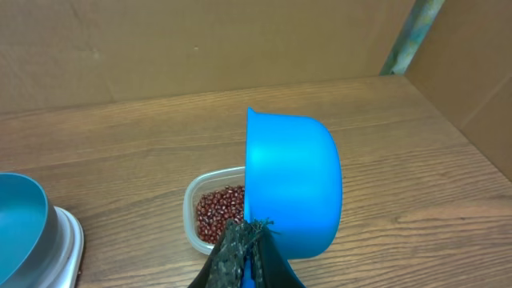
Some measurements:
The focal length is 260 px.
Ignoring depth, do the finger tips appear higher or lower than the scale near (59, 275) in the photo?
higher

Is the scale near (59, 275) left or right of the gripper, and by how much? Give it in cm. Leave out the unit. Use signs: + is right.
-24.3

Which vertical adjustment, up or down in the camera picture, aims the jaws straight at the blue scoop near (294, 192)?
up

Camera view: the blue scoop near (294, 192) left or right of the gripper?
right

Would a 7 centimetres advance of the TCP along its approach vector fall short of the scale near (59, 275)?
yes

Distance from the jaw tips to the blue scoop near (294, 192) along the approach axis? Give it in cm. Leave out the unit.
1.2

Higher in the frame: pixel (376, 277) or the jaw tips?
the jaw tips

